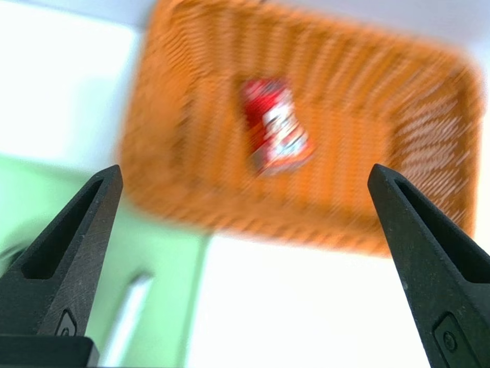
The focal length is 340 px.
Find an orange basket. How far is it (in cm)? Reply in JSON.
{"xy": [387, 88], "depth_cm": 34.9}
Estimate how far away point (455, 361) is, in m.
0.073
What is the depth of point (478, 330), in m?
0.066
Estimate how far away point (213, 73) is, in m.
0.358
